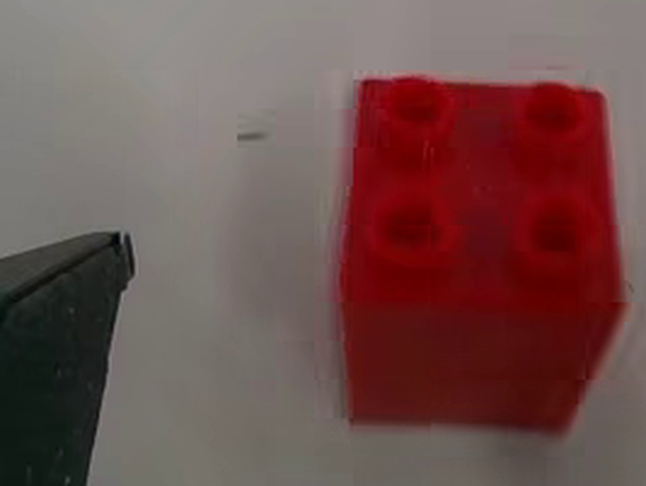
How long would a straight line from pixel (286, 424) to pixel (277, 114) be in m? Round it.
The distance is about 0.05 metres.
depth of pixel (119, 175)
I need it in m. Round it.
About 0.15 metres.
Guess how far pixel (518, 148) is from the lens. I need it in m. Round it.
About 0.11 metres.
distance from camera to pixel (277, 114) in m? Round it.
0.15 metres from the camera.
